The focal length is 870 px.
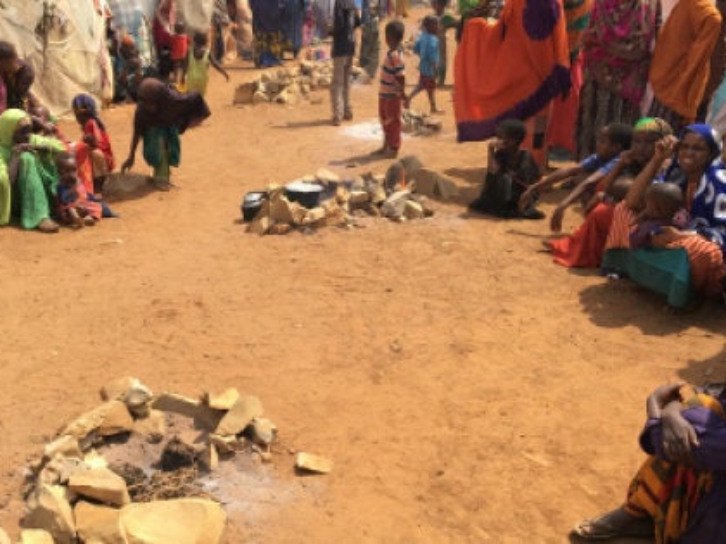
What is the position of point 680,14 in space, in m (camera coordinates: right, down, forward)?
(2.47, -2.01, 6.98)

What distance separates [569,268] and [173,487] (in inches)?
138

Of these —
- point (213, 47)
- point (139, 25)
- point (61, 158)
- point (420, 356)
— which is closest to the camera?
point (420, 356)

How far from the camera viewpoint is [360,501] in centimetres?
340

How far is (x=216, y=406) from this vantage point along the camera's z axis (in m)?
3.79

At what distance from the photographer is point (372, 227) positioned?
6.82 meters

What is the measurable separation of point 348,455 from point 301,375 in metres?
0.78

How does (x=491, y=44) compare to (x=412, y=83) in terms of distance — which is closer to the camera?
(x=491, y=44)

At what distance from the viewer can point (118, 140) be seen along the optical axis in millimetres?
10205

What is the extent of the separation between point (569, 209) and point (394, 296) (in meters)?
2.46

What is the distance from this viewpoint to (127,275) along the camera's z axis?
576 cm

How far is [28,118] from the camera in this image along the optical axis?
22.9 feet

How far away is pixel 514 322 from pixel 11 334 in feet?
9.42

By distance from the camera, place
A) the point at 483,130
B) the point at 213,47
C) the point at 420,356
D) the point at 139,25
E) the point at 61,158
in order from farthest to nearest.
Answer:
the point at 213,47 → the point at 139,25 → the point at 483,130 → the point at 61,158 → the point at 420,356

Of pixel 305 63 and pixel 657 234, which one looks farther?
pixel 305 63

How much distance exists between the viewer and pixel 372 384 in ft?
14.2

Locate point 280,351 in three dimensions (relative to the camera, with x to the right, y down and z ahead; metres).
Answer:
(-0.44, 0.43, 4.67)

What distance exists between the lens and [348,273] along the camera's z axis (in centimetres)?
584

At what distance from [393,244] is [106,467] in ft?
11.2

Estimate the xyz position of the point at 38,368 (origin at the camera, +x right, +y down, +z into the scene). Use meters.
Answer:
(-1.67, 0.50, 4.40)

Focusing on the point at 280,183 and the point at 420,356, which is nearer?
the point at 420,356

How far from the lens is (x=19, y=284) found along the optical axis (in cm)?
560

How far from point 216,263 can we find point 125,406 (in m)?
2.38
